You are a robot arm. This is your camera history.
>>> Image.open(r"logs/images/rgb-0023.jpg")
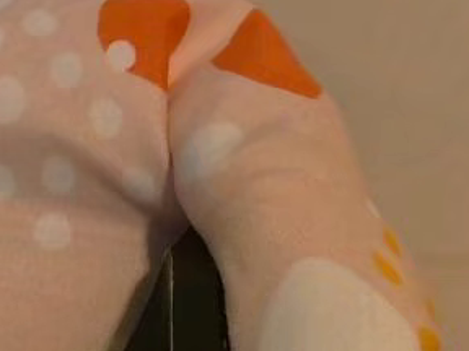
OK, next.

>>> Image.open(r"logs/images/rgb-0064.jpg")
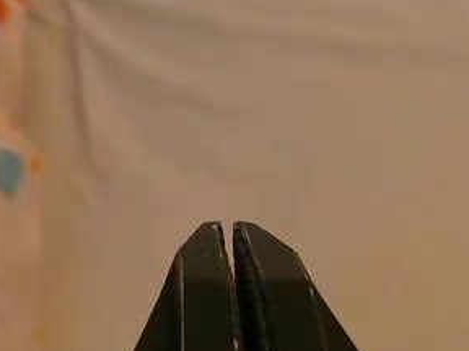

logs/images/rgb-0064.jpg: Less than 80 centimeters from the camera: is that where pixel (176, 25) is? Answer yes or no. Yes.
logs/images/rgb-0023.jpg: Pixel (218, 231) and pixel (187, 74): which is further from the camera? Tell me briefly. Probably pixel (187, 74).
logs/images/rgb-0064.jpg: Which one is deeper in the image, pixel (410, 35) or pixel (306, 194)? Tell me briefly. Pixel (410, 35), I'd say.
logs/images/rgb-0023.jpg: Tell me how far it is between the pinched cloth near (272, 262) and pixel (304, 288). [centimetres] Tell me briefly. Best guess: 0.6 centimeters.
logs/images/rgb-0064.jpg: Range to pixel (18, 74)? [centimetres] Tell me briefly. 39.3 centimeters, roughly.
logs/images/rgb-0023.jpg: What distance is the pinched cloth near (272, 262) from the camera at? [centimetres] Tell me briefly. Somewhere near 7.5 centimeters.
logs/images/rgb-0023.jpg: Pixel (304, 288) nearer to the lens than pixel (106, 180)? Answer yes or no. Yes.
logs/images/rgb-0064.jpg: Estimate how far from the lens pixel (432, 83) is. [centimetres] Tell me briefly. 42.4 centimeters.
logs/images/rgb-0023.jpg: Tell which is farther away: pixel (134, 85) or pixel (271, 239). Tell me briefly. Pixel (134, 85), by depth.
